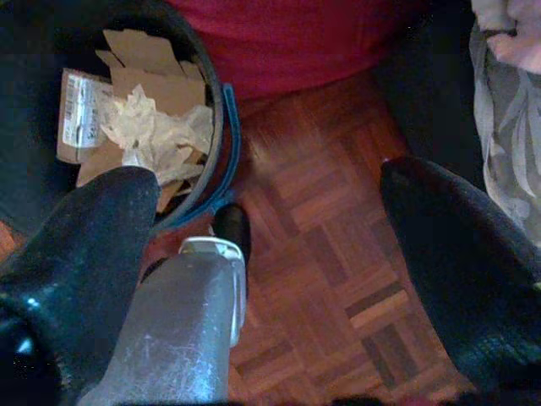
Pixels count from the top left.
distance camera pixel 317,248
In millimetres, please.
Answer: That's 638 millimetres.
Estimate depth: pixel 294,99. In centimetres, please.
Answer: Maybe 60.9 centimetres.
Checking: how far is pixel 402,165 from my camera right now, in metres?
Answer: Estimated at 0.091 metres.
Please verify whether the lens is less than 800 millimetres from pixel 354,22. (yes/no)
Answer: Yes.
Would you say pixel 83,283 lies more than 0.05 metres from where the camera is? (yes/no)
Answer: Yes.
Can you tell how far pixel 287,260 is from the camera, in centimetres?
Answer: The depth is 64.2 centimetres.
